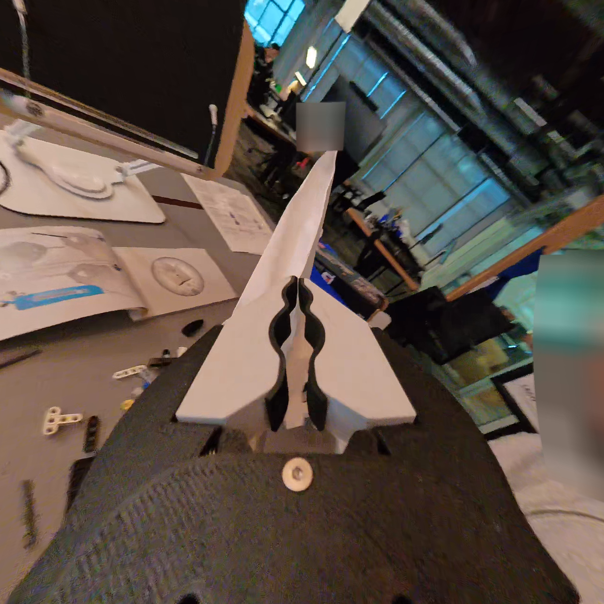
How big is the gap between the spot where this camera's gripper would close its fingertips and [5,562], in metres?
0.276

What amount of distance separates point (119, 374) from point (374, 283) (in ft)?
13.946

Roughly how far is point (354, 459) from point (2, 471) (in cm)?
29.1

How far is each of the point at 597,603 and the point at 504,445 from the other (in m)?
0.200

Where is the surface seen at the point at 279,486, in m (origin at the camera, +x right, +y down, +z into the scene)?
(-0.004, 0.035, 0.048)

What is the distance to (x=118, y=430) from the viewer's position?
0.062 meters

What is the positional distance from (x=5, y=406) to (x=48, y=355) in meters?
0.052

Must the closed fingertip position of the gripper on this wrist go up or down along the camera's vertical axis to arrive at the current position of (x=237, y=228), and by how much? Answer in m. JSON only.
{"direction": "up", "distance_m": 0.181}

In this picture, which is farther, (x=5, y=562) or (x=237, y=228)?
(x=237, y=228)

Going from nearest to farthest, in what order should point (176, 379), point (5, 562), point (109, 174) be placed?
point (176, 379) < point (5, 562) < point (109, 174)

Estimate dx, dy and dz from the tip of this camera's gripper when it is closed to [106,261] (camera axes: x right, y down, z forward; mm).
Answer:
(-243, -36, 162)

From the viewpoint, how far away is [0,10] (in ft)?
0.690

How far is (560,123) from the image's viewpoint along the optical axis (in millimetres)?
3229

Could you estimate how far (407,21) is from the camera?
13.939 ft

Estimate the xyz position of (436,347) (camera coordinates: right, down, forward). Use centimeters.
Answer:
(115.9, 39.3, 218.9)

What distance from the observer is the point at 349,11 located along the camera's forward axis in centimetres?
212.1

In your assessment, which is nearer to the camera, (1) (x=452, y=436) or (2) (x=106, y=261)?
(1) (x=452, y=436)

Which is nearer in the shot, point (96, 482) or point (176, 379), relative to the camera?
point (96, 482)

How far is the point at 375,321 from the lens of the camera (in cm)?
62.2

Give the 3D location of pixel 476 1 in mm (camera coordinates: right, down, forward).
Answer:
(2212, -3808, 3207)

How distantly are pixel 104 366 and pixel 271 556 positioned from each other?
32.1 centimetres

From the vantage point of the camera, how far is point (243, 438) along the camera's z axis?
0.059 metres

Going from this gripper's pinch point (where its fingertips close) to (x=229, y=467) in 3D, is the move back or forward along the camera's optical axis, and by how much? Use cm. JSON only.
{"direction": "back", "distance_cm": 10.2}

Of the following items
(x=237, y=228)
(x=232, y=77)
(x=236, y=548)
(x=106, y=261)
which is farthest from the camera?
(x=237, y=228)

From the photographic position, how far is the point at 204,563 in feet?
0.130

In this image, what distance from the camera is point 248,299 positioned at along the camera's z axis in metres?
0.151

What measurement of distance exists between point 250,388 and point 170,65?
436 mm
